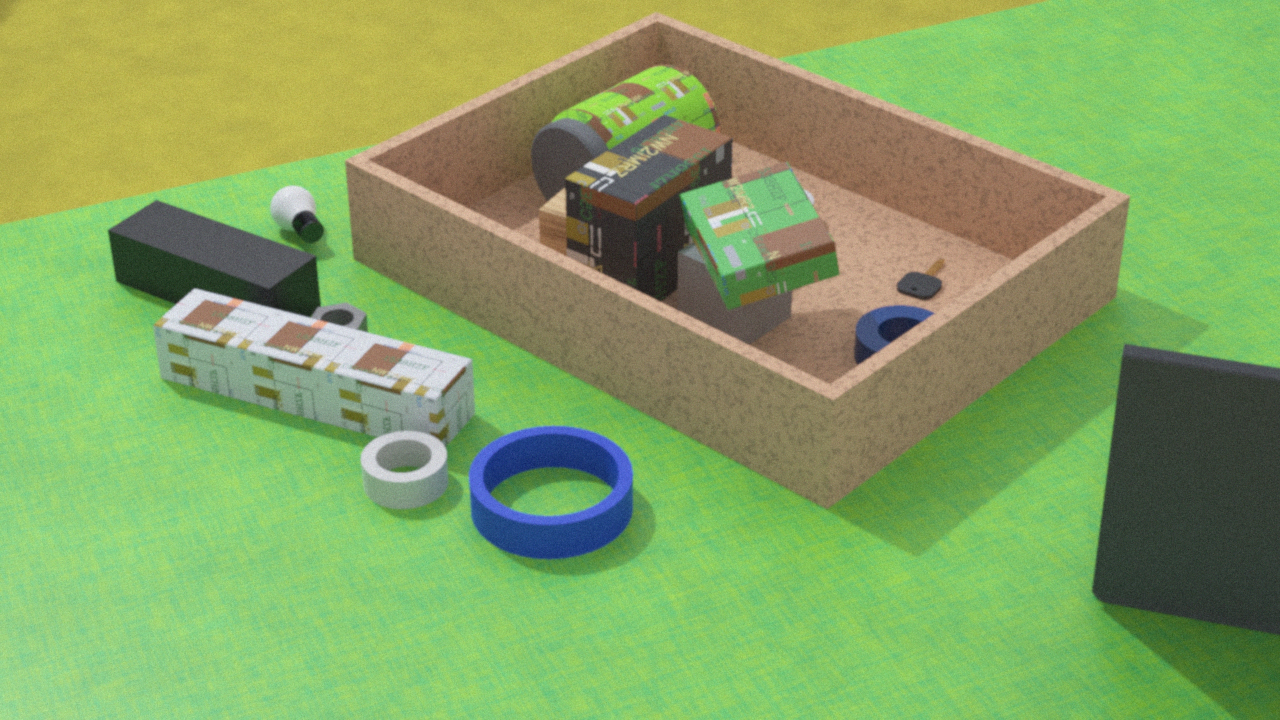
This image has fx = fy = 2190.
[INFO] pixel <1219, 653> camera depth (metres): 1.13
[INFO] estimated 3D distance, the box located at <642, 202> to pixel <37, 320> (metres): 0.39
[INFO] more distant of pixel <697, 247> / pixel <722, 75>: pixel <722, 75>
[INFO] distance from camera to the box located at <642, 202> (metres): 1.35
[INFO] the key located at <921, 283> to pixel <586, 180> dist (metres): 0.23
